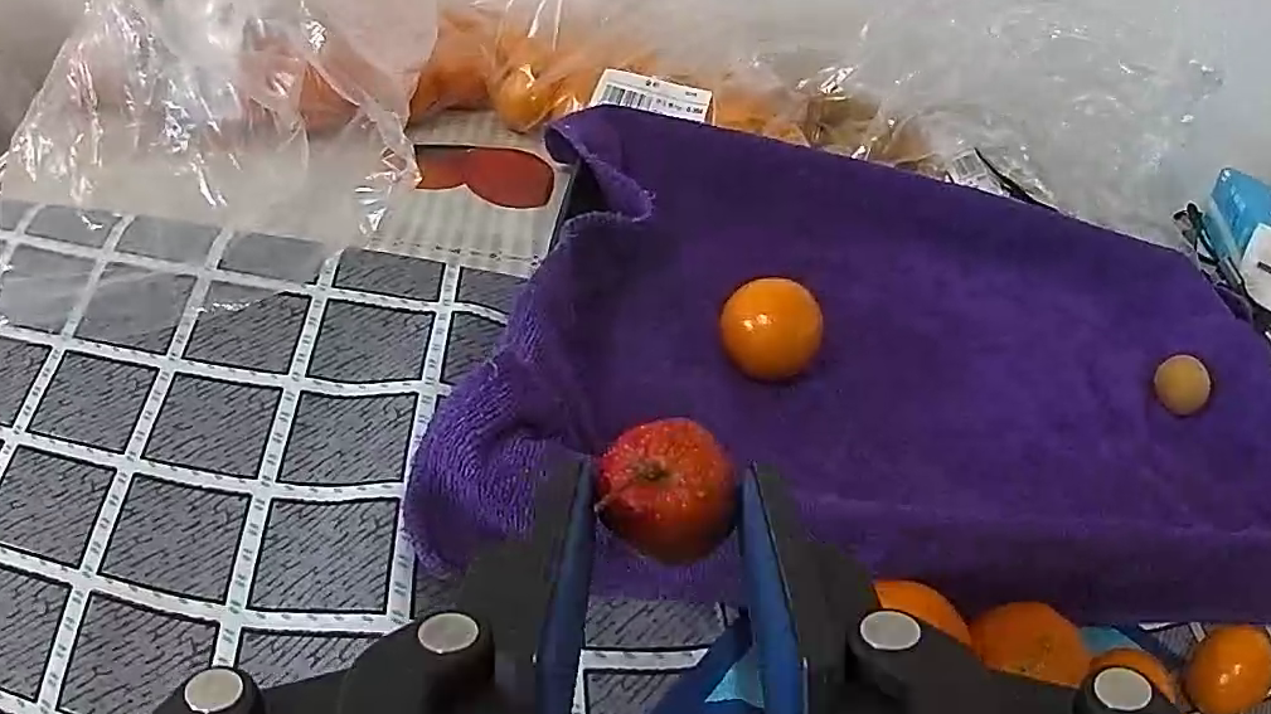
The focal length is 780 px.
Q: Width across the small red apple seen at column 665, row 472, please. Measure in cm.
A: Approx. 2.2 centimetres
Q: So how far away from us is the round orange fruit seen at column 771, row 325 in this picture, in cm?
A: Approx. 24.5 centimetres
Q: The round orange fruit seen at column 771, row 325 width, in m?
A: Approx. 0.034 metres
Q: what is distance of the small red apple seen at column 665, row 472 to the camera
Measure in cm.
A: Approx. 11.2 centimetres
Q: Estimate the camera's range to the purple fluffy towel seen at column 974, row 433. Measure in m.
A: Approx. 0.256 metres
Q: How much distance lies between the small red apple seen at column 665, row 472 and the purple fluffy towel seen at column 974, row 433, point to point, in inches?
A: Approx. 7.1 inches
